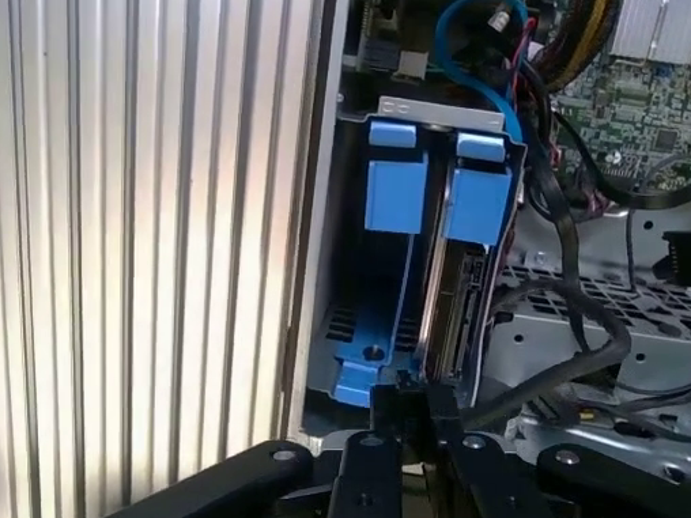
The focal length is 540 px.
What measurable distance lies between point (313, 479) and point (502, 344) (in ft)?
0.590

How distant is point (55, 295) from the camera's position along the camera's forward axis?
16.11 inches

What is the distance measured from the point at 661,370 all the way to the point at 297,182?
0.789ft

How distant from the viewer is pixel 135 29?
13.56 inches

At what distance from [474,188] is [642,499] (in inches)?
4.80

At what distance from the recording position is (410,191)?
0.638 ft

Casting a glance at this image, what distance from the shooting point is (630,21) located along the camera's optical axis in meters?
0.279

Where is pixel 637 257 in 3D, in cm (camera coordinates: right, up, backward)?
(18.7, 0.1, -33.6)

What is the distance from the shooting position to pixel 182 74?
34.9 cm

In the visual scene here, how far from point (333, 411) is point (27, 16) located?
1.072ft

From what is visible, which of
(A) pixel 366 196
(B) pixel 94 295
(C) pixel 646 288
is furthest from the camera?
(B) pixel 94 295

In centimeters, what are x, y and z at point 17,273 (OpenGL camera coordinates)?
(-24.5, -1.1, -40.8)

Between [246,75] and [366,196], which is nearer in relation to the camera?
[366,196]

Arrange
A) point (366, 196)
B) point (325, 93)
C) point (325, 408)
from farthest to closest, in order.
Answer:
point (325, 408) → point (366, 196) → point (325, 93)

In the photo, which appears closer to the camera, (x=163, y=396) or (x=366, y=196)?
(x=366, y=196)

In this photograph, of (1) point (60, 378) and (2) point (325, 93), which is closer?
(2) point (325, 93)

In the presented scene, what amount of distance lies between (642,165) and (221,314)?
297 millimetres

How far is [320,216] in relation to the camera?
0.190m

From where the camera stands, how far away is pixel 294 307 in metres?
0.199

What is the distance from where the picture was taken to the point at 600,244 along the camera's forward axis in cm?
33.6

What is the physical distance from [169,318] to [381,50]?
0.915ft

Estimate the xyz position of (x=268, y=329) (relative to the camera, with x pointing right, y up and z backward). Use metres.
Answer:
(-0.056, -0.051, -0.397)

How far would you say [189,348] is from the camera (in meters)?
0.409
